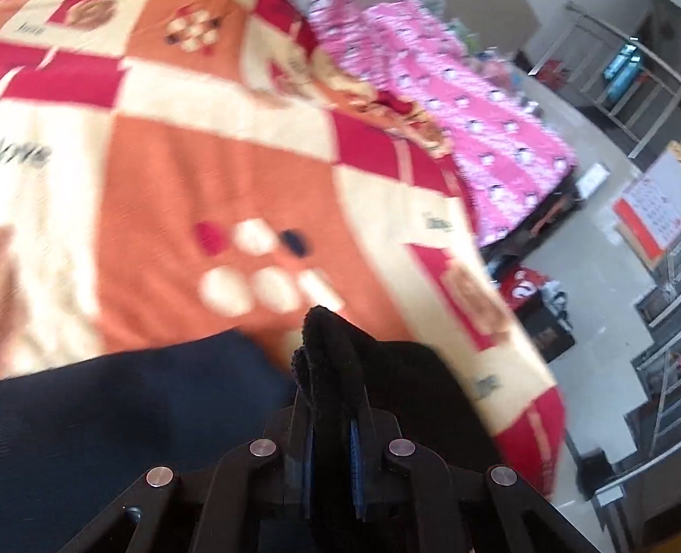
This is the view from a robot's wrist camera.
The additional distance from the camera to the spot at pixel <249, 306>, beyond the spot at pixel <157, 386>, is 8.7 cm.
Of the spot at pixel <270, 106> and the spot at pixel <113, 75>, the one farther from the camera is the spot at pixel <270, 106>.
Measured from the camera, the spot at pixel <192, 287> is 19.9 cm away.
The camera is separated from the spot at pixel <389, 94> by 103.7 cm.
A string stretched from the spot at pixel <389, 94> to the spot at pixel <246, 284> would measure 106.4 cm.
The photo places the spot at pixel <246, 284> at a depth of 22.7 cm.
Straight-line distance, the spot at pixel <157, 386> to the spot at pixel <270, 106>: 32.0 cm.
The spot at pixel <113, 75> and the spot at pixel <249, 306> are 26.8 cm apart.
